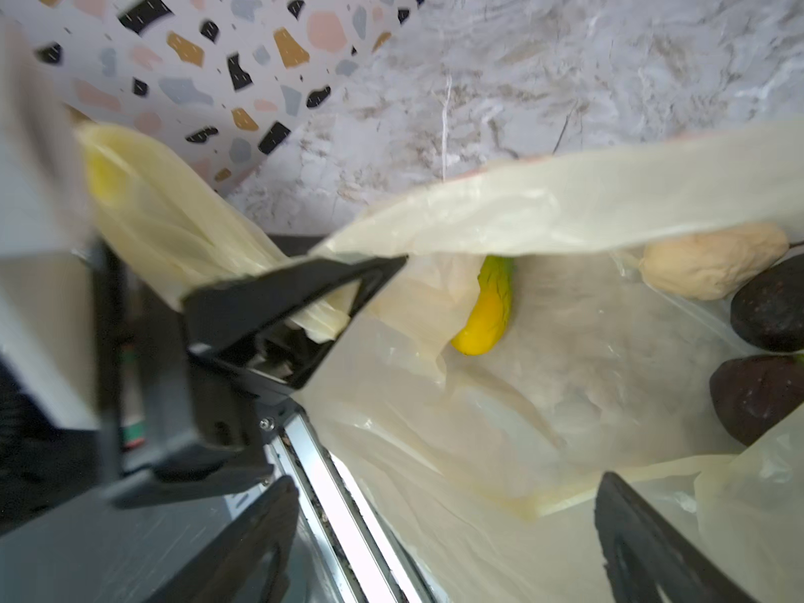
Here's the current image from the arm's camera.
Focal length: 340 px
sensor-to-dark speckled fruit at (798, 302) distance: 21 cm
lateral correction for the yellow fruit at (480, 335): right
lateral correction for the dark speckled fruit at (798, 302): right
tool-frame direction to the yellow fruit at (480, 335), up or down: down
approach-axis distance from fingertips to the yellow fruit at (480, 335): 18 cm
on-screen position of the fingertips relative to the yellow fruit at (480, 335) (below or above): below
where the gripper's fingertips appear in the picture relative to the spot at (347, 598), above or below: above
